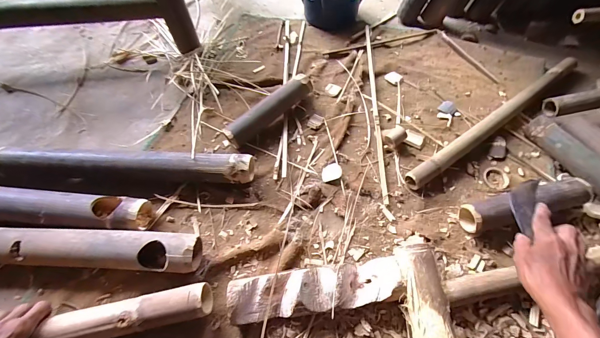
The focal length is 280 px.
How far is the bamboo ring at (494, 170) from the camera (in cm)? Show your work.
Endpoints: (482, 178), (509, 178)
Real span: about 6.1 cm
Span in the image = 509 - 482 = 27 px
Distance from the camera = focal length * real span / span in the image = 280 * 6.1 / 27 = 63.3 cm
